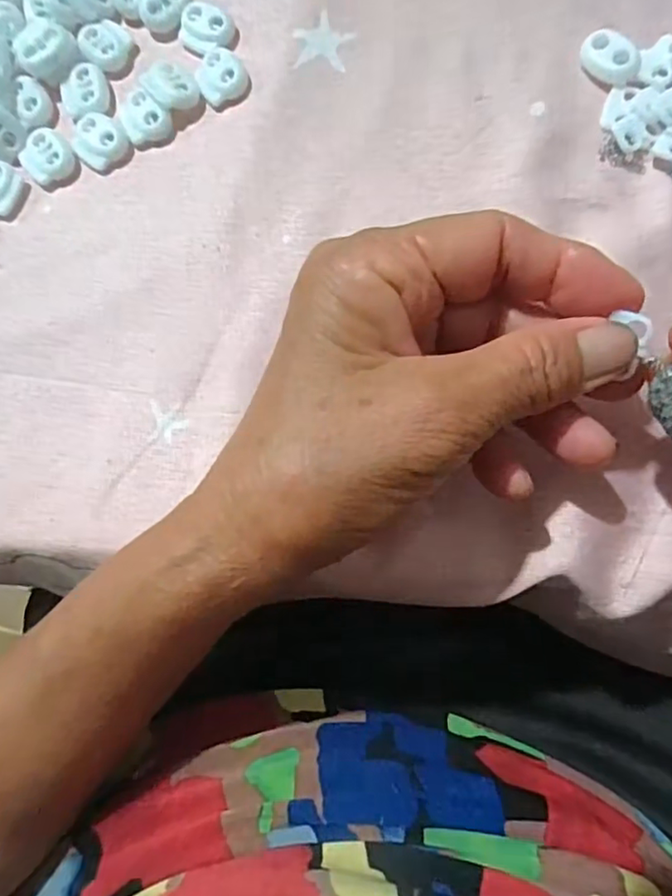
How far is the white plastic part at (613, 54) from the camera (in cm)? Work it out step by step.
Edges: (580, 58), (640, 58)
Physical size ~ 2.2 cm
Size in the image = 640 - 580 = 60 px
Focal length ~ 590 px
Depth = focal length * physical size / size in the image = 590 * 2.2 / 60 = 21.6 cm
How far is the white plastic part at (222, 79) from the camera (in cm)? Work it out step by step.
Edges: (207, 53), (236, 103)
Physical size ~ 2.2 cm
Size in the image = sqrt((236 - 207)**2 + (103 - 53)**2) = 58 px
Depth = focal length * physical size / size in the image = 590 * 2.2 / 58 = 22.4 cm
